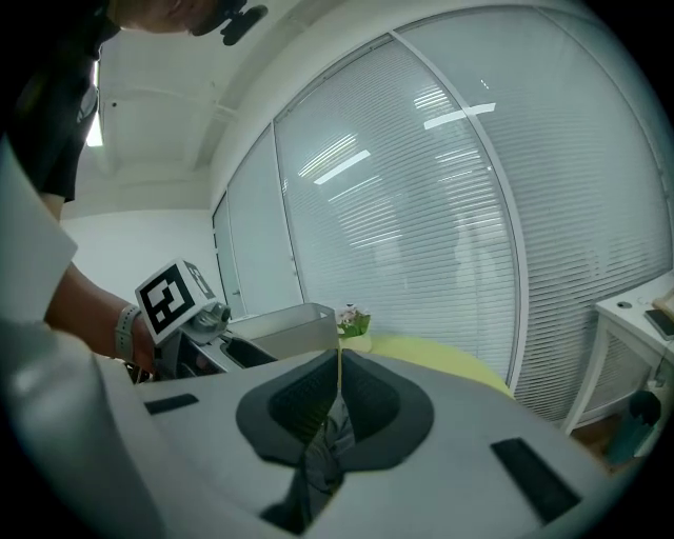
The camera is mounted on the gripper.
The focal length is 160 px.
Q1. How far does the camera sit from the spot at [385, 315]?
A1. About 0.695m.

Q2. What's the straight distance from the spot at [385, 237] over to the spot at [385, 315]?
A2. About 0.350m.

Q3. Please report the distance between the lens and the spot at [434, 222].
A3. About 0.530m.

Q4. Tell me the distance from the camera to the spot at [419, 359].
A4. About 0.443m.

